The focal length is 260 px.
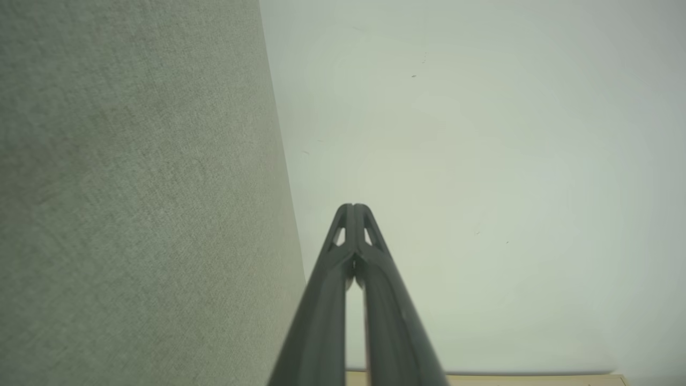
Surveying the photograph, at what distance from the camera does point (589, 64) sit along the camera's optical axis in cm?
39.7

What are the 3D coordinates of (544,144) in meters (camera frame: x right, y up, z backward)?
(0.356, 0.107, -0.449)

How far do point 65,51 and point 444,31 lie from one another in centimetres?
45.6

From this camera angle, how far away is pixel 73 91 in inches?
4.36

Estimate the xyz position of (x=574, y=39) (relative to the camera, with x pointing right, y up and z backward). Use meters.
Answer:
(0.360, 0.257, -0.383)

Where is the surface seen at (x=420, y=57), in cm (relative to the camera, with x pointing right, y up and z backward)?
(12.7, 24.2, -42.1)

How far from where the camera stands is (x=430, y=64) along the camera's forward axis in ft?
1.386

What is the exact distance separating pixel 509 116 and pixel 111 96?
0.513 metres

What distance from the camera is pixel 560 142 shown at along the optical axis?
17.60 inches

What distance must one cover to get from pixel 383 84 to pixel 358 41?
0.078 m

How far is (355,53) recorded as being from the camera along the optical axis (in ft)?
1.388

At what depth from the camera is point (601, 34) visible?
0.379 m

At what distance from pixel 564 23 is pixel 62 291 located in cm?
61.3

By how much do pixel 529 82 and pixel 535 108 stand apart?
0.141 ft

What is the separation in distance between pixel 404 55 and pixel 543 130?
0.271m

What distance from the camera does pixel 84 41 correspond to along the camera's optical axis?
112 millimetres

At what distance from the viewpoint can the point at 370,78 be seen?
1.432 feet

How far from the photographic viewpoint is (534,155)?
458mm
